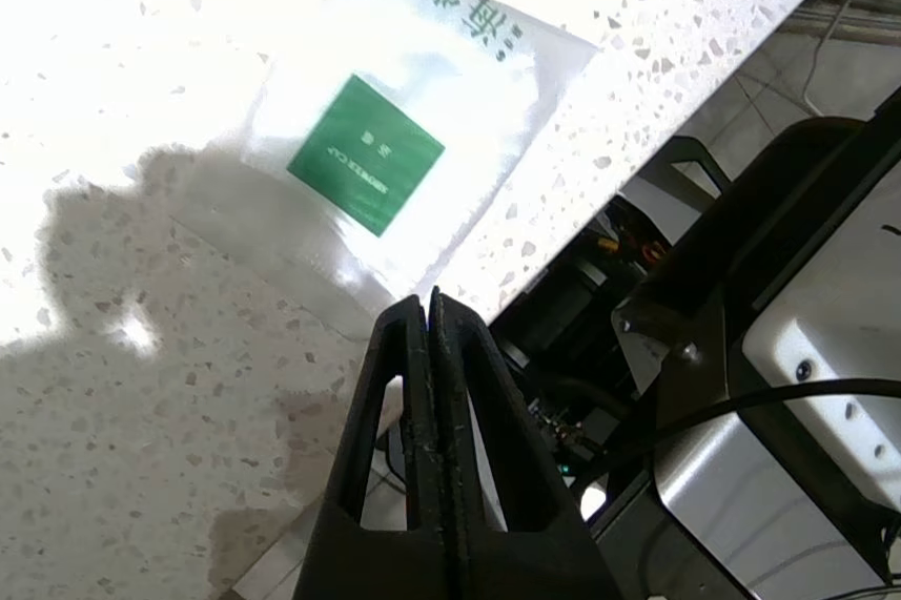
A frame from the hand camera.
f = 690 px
is the green label near (367,154) thinner than 5 centimeters across
Answer in JSON.
Answer:
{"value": true}
How far away does the green label near (367,154) sit from the point where this was shot? (in centimeters) Answer in JSON.
Answer:
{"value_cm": 16.8}
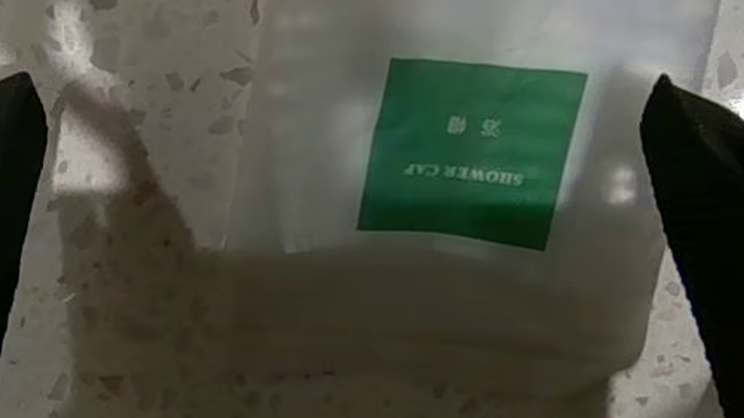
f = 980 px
How far away does the green label near (475,128) sit from the point where this was shot? (in centimeters) Answer in JSON.
Answer:
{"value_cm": 13.9}
